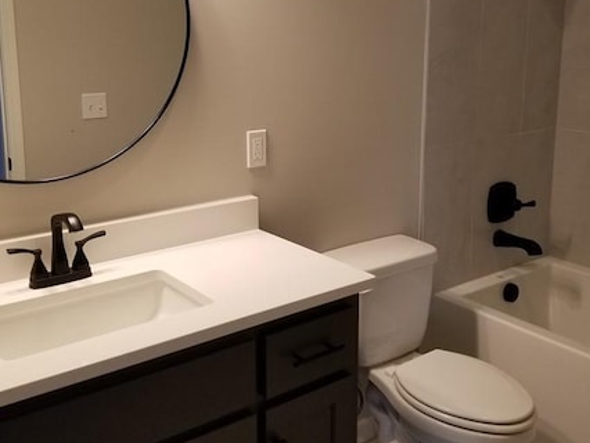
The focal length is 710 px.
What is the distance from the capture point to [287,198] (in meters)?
2.17

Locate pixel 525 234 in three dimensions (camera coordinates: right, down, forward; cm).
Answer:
(96, 6, 291)

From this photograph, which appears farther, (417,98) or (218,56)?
(417,98)

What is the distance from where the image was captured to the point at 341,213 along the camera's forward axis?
2308 mm

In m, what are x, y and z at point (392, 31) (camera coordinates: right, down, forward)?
(0.32, -0.62, 2.27)

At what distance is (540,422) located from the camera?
2394mm

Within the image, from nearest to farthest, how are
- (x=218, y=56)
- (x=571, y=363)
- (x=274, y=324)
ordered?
(x=274, y=324)
(x=218, y=56)
(x=571, y=363)

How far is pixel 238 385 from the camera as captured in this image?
1.53 metres

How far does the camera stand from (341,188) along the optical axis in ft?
7.51

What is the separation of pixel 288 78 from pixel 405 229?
0.74 meters

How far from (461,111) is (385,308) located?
0.80 meters

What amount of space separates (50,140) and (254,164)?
586mm

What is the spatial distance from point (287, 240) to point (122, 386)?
90 cm

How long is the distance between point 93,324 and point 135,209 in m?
0.33

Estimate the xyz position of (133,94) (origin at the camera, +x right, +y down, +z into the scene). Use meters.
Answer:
(-0.41, -0.32, 1.79)

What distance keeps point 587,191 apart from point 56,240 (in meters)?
2.11

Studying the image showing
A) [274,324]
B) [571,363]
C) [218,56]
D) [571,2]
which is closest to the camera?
[274,324]

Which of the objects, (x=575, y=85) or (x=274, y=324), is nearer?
(x=274, y=324)

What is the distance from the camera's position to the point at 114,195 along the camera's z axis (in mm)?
1835

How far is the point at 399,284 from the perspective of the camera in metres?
2.22

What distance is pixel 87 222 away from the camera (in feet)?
5.92

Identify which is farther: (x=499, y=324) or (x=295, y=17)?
(x=499, y=324)

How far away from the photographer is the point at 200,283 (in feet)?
5.51
